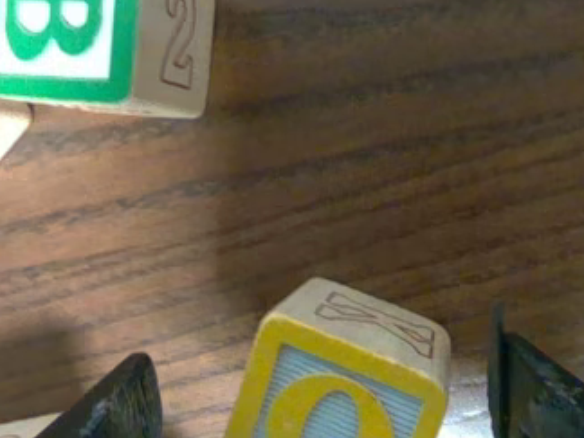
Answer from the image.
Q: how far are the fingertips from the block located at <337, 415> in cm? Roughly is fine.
1 centimeter
